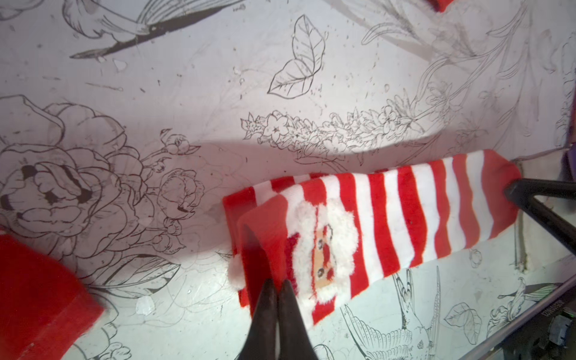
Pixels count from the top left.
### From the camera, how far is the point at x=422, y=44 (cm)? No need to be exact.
19 cm

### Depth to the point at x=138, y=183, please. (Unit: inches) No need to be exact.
5 in

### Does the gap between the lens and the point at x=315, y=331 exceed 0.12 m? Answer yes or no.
yes

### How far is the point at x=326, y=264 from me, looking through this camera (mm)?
117 mm

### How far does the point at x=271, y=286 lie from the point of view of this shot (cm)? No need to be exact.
8 cm

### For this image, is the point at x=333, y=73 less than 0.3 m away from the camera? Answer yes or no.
yes

